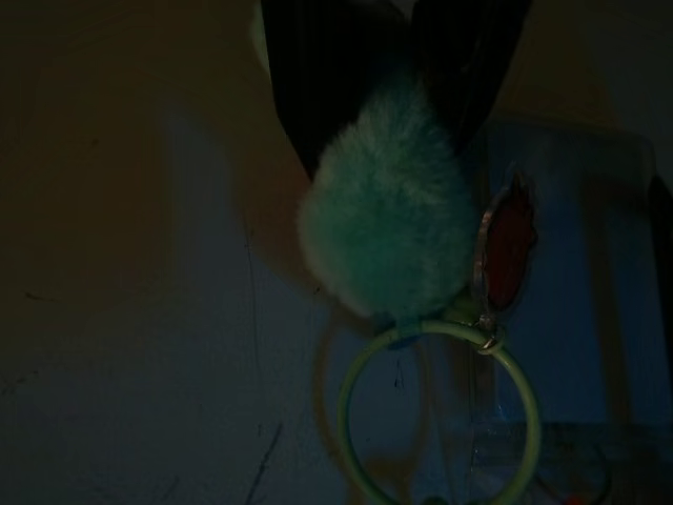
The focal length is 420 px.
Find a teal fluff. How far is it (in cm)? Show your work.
Pixel: (389, 223)
Edges: (348, 126), (425, 315)
Apparent span = √((425 − 348)² + (315 − 126)²) = 204 px
Actual span ≈ 3.8 cm
Depth = focal length × actual span ÷ apparent span = 420 × 3.8 ÷ 204 = 7.8 cm
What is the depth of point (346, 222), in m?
0.078
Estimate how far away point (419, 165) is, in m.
0.072
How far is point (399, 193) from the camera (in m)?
0.073
